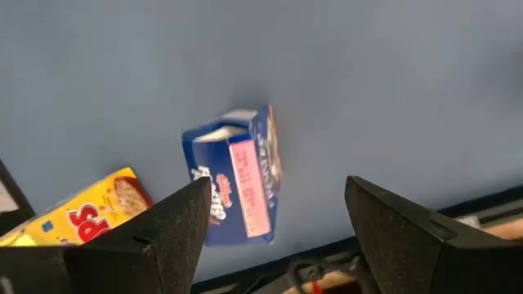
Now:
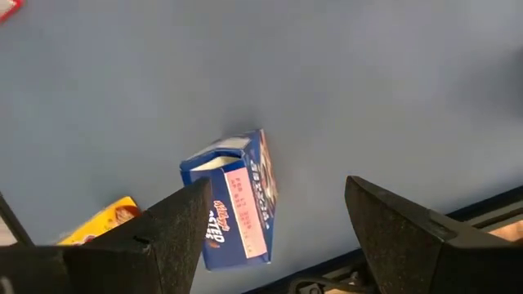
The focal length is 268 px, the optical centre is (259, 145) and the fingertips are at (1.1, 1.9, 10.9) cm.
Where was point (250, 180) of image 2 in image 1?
[256, 155]
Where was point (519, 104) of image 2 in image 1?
out of view
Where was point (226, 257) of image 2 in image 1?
[227, 235]
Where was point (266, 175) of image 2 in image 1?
[272, 152]
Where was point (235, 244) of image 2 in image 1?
[237, 221]
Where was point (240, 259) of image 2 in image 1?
[241, 237]
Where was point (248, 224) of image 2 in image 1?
[252, 202]
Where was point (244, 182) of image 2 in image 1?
[250, 156]
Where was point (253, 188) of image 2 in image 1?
[259, 164]
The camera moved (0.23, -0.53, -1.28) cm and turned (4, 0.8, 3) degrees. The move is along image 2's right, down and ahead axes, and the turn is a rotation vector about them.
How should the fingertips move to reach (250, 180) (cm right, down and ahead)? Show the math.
Match in image 1: (256, 155)
Lens distortion: small
Without the rotation = (256, 155) rotated by (-4, -0.8, -3) degrees = (253, 174)
Parallax in y = 174 - 180 = -6 px, too small to triangulate
Estimated depth: about 15.7 cm
Right of the camera = (x - centre x) * depth / focal length = (250 - 259) * 15.7 / 268 = -0.5 cm
Down from the camera = (y - centre y) * depth / focal length = (180 - 145) * 15.7 / 268 = 2.1 cm
Offset = (right, down, depth) - fingertips = (-0.5, 2.1, 15.7) - (1.1, 1.9, 10.9) = (-1.6, 0.2, 4.8) cm
If I closed now, would that point be between the fingertips? no
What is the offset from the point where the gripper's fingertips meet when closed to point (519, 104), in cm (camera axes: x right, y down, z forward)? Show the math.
Match in image 1: out of view, so can't triangulate
Estimated depth: about 24.2 cm
Right of the camera: about 23.8 cm
Down from the camera: about -3.8 cm
Offset = (right, down, depth) - fingertips = (23.8, -3.8, 24.2) - (1.1, 1.9, 10.9) = (22.7, -5.7, 13.3) cm
If I closed now, would that point be between the fingertips? no
